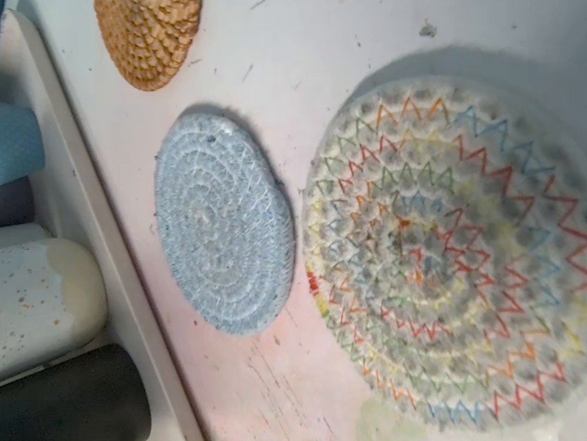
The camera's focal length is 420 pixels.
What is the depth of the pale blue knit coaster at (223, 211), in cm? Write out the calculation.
Physical span ≈ 10.0 cm
Edge pixels: (211, 114), (239, 334)
Span in the image = √((239 − 211)² + (334 − 114)²) = 222 px
Distance = focal length × physical span ÷ span in the image = 420 × 10.0 ÷ 222 = 18.9 cm
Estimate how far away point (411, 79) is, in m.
0.122
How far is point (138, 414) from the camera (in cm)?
31.4
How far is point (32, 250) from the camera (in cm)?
30.3
